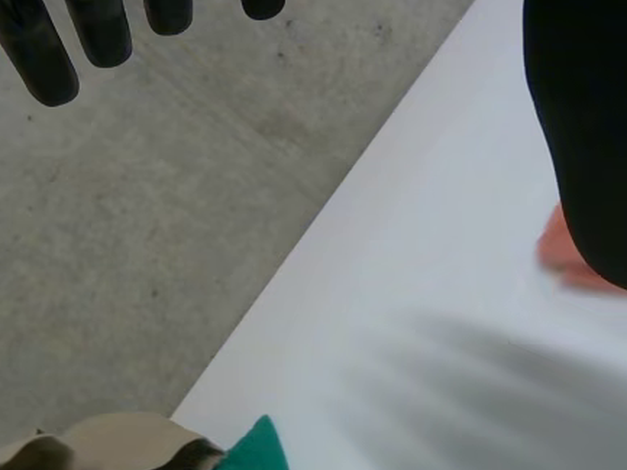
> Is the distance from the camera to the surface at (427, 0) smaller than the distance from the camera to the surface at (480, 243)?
no
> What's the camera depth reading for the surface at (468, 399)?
It's roughly 28.0 centimetres from the lens.
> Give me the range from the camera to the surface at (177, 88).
Roughly 62.6 centimetres.
